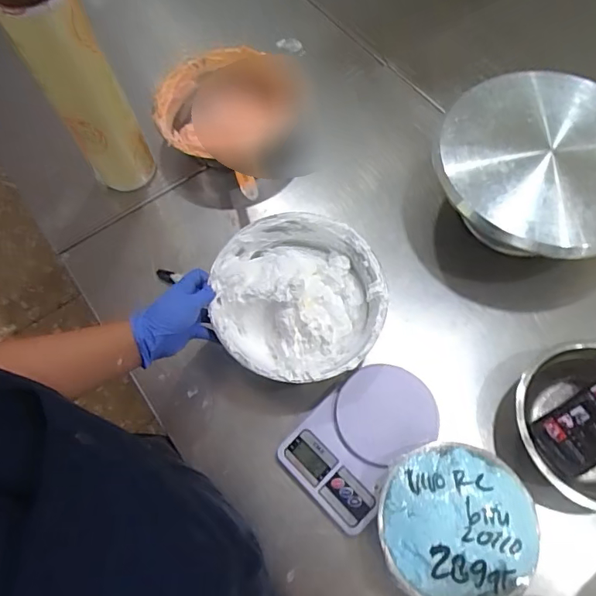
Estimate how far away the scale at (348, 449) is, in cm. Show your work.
Edges: (311, 497), (424, 383)
Real size ≈ 20.2 cm
Size in the image = sqrt((424 - 311)^2 + (497 - 383)^2) = 161 px
Focal length ≈ 480 px
Distance from the camera = focal length * real size / size in the image = 480 * 20.2 / 161 = 60.2 cm
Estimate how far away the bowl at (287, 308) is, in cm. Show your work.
Edges: (208, 305), (387, 304)
Real size ≈ 23.7 cm
Size in the image = sqrt((387 - 208)^2 + (305 - 304)^2) = 179 px
Distance from the camera = focal length * real size / size in the image = 480 * 23.7 / 179 = 63.6 cm
